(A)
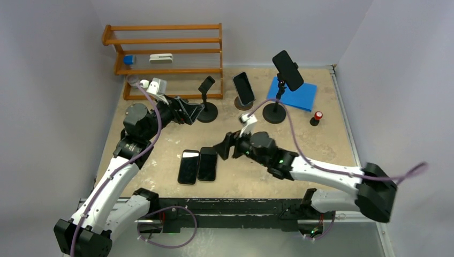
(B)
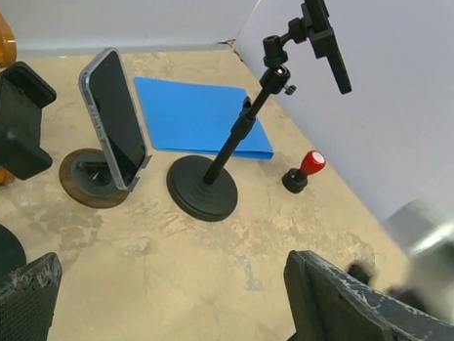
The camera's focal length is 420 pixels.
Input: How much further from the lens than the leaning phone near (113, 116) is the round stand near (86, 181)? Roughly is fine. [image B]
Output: 0.07 m.
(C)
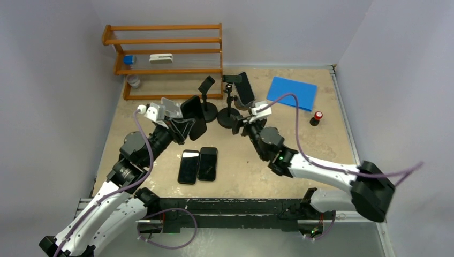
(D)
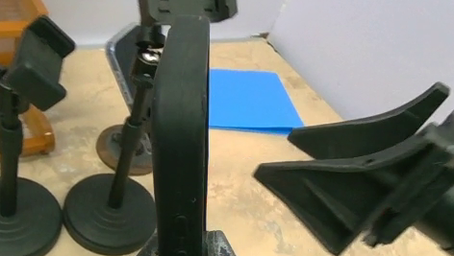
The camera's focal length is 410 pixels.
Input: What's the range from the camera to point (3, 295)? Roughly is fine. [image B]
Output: 0.09 m.
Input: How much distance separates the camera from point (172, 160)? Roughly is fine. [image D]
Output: 0.09 m.
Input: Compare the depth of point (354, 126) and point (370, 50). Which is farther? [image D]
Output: Point (370, 50).
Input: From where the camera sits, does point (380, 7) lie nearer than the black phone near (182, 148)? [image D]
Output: No.
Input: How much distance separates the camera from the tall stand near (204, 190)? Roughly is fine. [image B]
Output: 0.60 m.
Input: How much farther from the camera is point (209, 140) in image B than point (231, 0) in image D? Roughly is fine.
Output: 0.36 m.
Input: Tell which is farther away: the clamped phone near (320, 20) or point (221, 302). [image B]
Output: Point (221, 302).
